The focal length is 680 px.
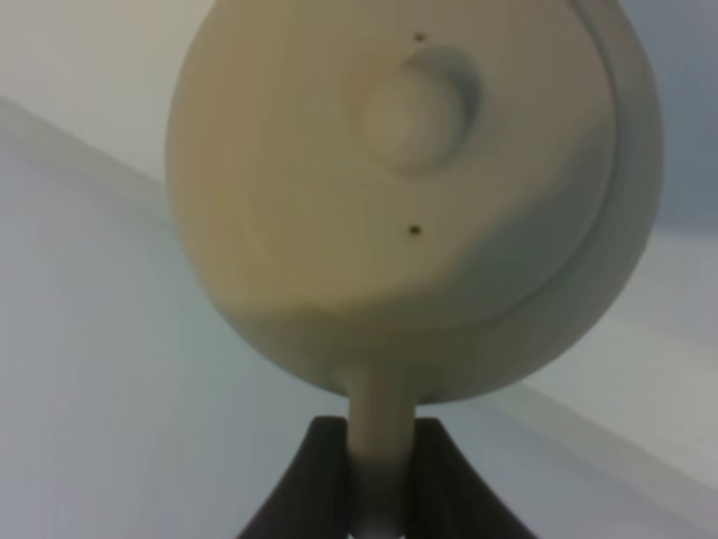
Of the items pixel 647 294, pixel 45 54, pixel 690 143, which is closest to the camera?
pixel 690 143

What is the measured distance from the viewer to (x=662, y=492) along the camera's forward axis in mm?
397

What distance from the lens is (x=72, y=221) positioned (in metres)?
0.43

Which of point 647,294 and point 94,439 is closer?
point 647,294

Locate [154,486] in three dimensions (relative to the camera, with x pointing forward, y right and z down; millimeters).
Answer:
(419, -124, 134)

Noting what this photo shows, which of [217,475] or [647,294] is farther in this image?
[217,475]

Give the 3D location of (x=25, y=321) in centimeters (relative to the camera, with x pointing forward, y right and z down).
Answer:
(42.0, -20.3, 3.4)

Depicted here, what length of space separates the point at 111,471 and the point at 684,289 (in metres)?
0.34

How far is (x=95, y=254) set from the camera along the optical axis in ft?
1.40

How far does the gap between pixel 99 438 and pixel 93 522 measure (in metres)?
0.05

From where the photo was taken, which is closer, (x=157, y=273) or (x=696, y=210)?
(x=696, y=210)

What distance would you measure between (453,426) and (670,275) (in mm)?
184

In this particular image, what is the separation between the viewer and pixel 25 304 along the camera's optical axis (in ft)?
1.38

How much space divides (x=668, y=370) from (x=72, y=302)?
1.103ft

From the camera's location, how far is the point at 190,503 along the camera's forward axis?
420 mm

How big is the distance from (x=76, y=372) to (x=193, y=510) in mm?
110

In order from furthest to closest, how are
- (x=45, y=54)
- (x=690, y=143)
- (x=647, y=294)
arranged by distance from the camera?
(x=45, y=54)
(x=647, y=294)
(x=690, y=143)

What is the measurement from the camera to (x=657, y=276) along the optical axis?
27.2 cm

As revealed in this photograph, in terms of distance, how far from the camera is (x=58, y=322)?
0.42 meters

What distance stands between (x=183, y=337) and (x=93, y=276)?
2.61 inches

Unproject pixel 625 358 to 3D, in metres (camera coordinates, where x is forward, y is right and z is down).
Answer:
(0.327, 0.127, 0.044)

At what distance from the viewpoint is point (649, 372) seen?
325 mm

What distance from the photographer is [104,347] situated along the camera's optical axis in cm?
42.3
